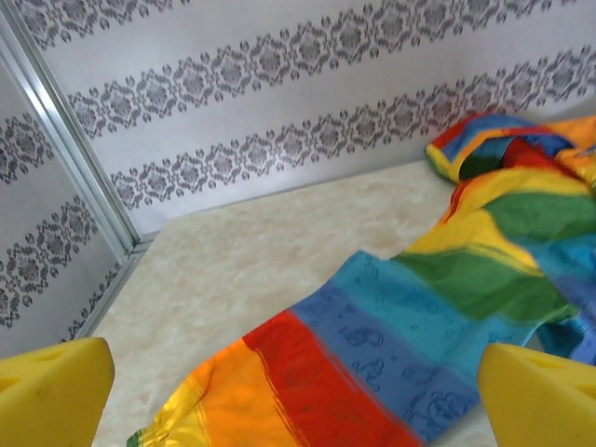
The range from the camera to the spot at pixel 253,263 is 18 in.
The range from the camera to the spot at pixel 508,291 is 11 in.
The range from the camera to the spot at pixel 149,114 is 23 in.
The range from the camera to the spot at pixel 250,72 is 21 in.
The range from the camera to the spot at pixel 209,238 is 22 in.
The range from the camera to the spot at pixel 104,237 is 25 in.
